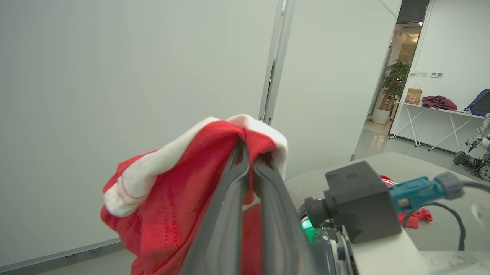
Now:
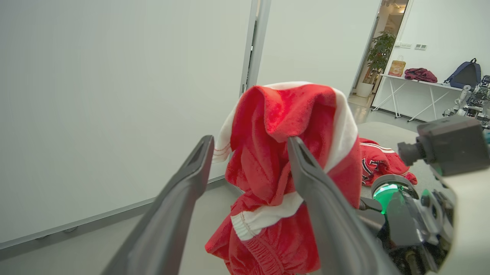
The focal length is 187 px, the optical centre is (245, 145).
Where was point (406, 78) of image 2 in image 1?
[424, 105]
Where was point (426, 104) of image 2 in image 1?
[447, 132]
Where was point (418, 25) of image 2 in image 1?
[432, 54]
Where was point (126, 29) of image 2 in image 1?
[164, 76]
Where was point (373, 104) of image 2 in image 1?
[390, 131]
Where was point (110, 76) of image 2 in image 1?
[147, 114]
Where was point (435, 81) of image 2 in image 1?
[454, 108]
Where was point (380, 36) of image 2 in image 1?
[394, 64]
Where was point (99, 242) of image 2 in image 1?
[122, 263]
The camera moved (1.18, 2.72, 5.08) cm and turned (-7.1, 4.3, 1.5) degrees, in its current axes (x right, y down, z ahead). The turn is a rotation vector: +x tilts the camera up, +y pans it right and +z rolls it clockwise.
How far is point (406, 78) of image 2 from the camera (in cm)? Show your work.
In image 1: (424, 105)
Lens distortion: too large to triangulate
Depth ≈ 323.2 cm
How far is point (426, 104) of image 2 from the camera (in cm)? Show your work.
In image 1: (447, 132)
Lens distortion: too large to triangulate
Depth ≈ 306.0 cm
